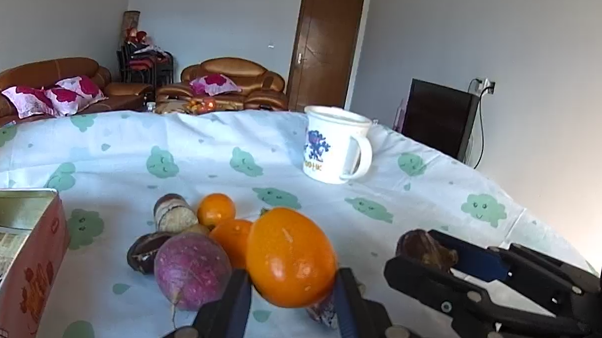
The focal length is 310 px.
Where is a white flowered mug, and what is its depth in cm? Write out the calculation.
Position in the image: (338, 153)
Edge pixels: (304, 144), (371, 145)
Size in the image = sqrt((371 - 304)^2 + (145 - 144)^2) = 67 px
Real size ≈ 9.4 cm
Depth = focal length * real size / size in the image = 310 * 9.4 / 67 = 43.5 cm
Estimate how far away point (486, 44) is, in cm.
135.5
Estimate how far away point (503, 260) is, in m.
0.145
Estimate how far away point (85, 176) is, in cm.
31.8
